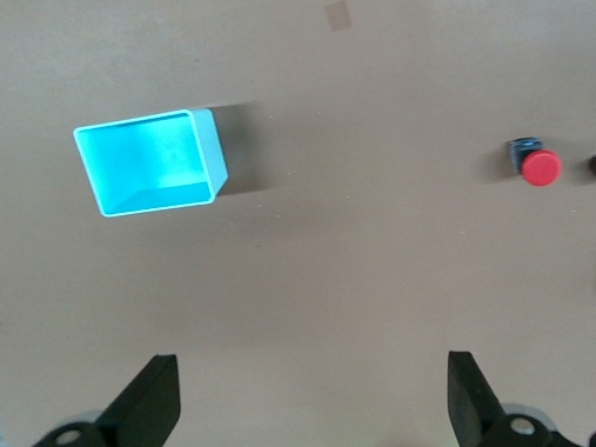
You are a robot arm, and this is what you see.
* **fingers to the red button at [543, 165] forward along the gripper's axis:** 305 mm
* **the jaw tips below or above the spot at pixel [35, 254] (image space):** below
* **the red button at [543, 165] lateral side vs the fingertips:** right
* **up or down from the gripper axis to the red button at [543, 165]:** up
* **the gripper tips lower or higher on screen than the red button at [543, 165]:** lower
